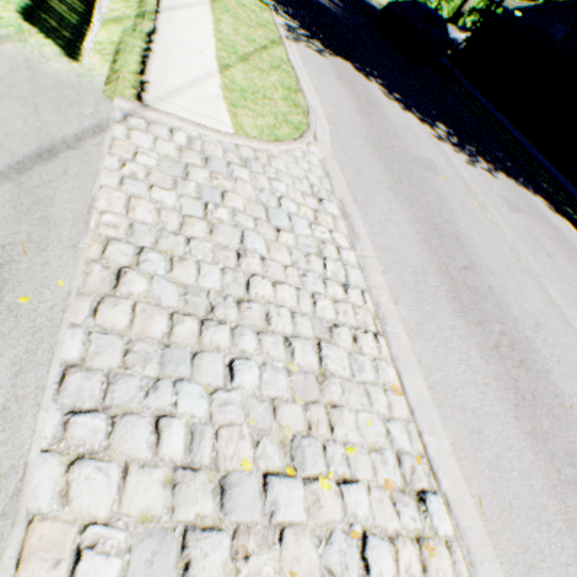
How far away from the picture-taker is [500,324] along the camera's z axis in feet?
23.0

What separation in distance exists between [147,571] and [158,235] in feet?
9.70

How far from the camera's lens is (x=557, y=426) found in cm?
583

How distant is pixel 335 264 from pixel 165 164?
2.36 meters

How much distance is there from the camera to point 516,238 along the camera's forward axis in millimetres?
10347

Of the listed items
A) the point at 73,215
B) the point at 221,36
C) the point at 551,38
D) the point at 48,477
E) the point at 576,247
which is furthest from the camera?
the point at 551,38

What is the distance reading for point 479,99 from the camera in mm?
21737

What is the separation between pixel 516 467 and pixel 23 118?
623 cm

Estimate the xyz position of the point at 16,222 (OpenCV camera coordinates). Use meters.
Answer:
(-2.28, -0.55, 3.71)

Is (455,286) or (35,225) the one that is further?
(455,286)

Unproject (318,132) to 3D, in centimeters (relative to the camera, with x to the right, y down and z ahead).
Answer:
(50, -285, 879)

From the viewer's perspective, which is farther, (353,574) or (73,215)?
(73,215)

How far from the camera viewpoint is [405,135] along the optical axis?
11750 mm

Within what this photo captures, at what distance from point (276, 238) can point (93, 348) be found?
2.74 meters

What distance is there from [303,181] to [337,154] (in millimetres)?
1874

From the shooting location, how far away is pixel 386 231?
286 inches

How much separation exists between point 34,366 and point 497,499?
415cm

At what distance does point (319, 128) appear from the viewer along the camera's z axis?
29.5ft

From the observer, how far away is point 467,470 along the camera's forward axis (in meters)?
4.44

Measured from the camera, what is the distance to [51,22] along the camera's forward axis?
6.54 metres

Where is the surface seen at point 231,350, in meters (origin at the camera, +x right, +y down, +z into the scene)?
(-0.50, 0.53, 3.89)

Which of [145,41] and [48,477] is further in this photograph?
[145,41]

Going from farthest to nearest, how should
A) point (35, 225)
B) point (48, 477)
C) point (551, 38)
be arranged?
point (551, 38) > point (35, 225) > point (48, 477)
